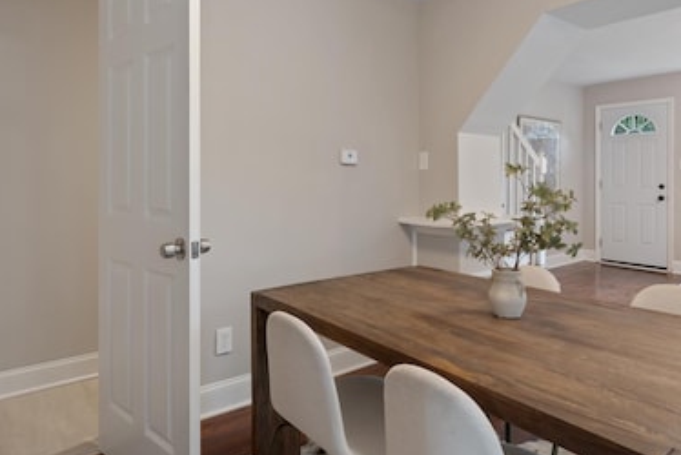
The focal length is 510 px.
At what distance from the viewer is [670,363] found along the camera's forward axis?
1.13 metres

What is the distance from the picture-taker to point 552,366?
114 centimetres

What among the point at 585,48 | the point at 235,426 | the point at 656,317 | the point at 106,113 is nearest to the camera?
the point at 656,317

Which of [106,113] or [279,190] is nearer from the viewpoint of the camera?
[106,113]

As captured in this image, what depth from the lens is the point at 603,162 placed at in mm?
6310

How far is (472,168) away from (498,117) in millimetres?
369

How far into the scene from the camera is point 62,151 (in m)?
2.96

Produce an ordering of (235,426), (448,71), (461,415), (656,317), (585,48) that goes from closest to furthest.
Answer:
(461,415) < (656,317) < (235,426) < (448,71) < (585,48)

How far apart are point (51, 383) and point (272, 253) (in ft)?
4.61

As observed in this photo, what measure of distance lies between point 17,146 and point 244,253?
1362 millimetres

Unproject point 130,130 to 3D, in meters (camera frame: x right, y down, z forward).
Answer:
(-0.78, -0.37, 1.96)

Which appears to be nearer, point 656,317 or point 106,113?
point 656,317

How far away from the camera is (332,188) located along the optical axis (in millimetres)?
3023

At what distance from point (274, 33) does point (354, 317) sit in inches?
70.8

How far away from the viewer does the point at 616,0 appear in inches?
92.9

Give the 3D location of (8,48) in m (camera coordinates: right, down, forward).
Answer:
(-1.74, -0.96, 2.75)

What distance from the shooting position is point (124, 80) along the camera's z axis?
6.51 ft

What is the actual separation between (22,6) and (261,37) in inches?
50.7

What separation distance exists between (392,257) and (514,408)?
2.37 meters

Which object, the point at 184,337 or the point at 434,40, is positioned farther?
the point at 434,40

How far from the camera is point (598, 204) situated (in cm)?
636

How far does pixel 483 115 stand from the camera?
3122 mm

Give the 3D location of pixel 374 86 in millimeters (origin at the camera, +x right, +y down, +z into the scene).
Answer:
(222, -901, 3168)
